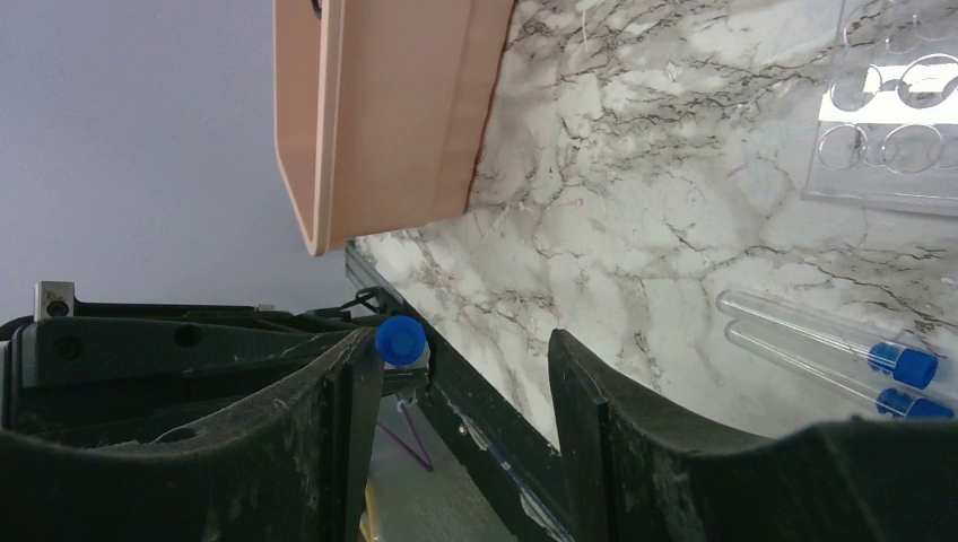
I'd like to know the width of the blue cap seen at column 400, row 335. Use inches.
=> 0.5 inches or so.
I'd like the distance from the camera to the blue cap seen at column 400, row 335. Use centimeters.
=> The depth is 12.8 centimeters.
